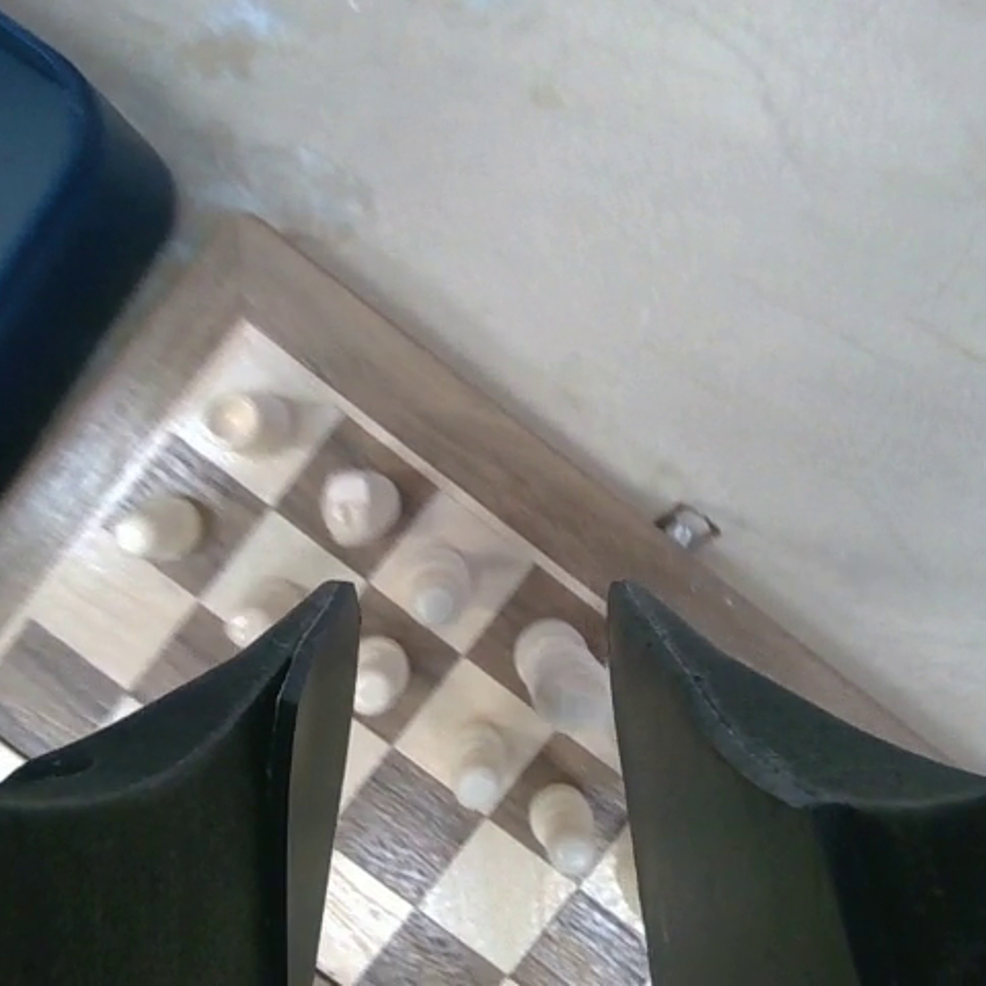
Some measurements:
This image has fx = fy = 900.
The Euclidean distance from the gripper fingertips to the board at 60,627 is 13 centimeters.
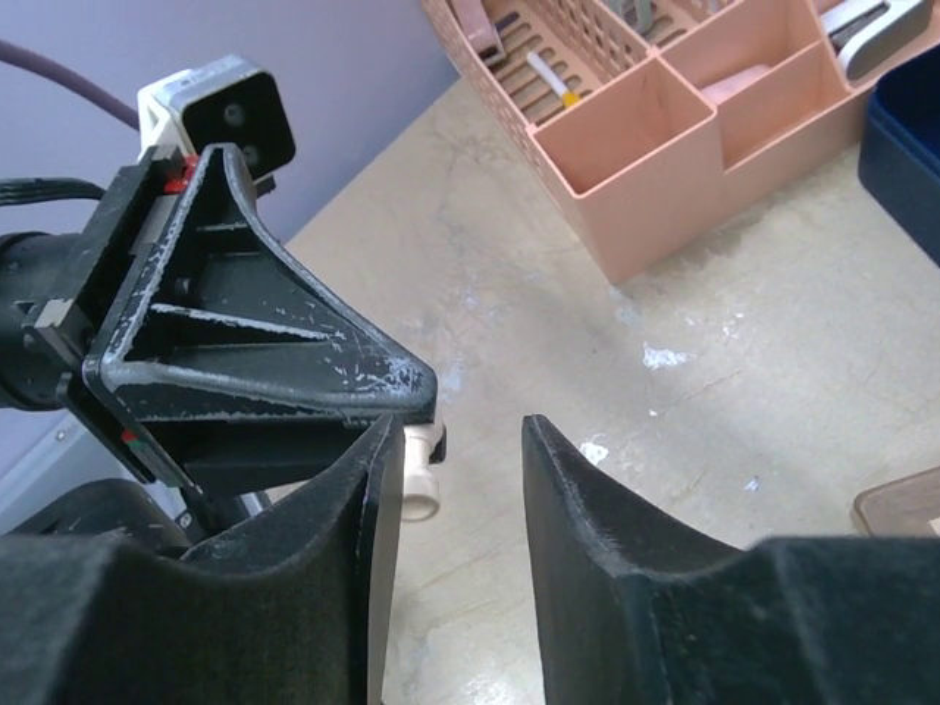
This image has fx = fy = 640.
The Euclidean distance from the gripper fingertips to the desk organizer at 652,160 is 24 centimeters.
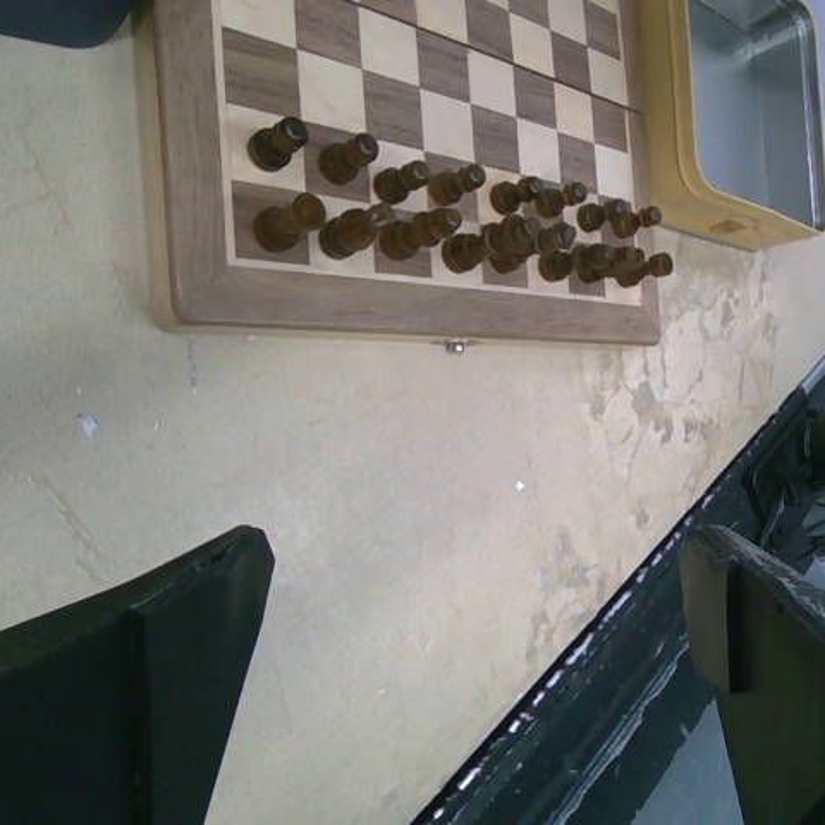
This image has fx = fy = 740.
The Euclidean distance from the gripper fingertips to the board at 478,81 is 29 centimeters.
